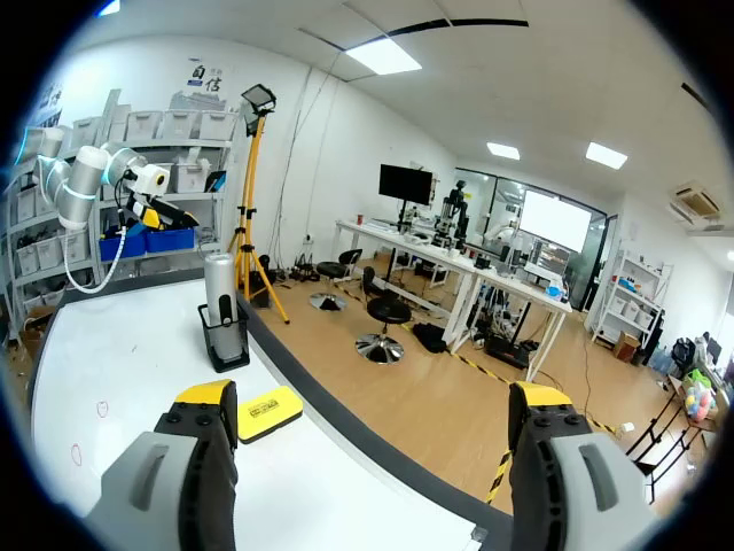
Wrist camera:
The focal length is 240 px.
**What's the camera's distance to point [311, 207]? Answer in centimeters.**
286.4 centimeters

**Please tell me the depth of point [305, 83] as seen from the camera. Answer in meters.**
2.067 meters

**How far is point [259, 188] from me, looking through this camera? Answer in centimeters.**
226.8 centimeters

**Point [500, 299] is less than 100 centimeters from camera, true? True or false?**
False

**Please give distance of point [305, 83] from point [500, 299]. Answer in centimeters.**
348.7 centimeters

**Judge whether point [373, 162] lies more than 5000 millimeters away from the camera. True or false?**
False

